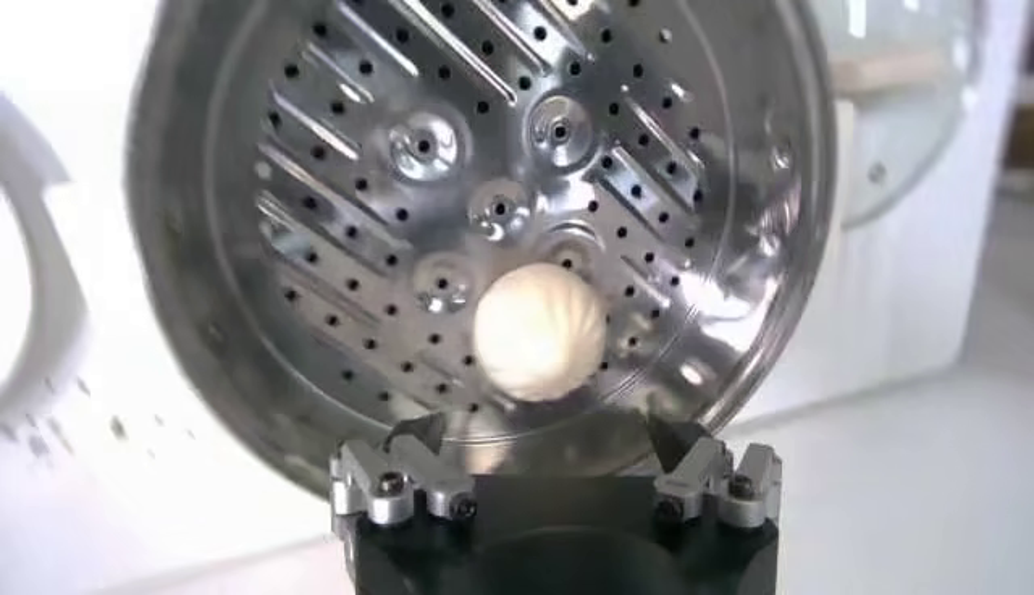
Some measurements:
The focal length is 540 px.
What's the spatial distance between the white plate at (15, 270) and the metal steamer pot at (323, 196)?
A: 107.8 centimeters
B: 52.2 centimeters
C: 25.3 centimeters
C
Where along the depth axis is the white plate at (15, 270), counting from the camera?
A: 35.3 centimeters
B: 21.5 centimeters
A
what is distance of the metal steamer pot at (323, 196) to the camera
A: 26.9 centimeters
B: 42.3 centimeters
A
